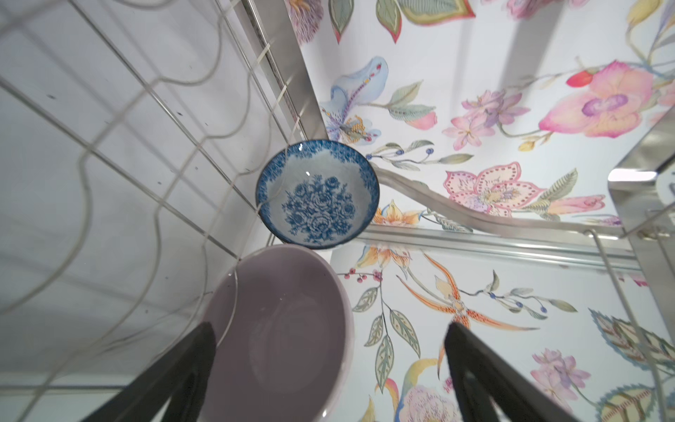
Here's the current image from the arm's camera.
Input: Determine whether the blue floral bowl at (x=317, y=197) is positioned farther from the camera than the surface at (x=472, y=346).
a) Yes b) No
Output: a)
Input: More than 40 centimetres between the camera and the surface at (x=356, y=79)?
a) Yes b) No
Output: b)
Input: Range to the surface at (x=537, y=150)?
a) 22.5 centimetres b) 33.9 centimetres c) 14.9 centimetres d) 9.9 centimetres
Output: b)
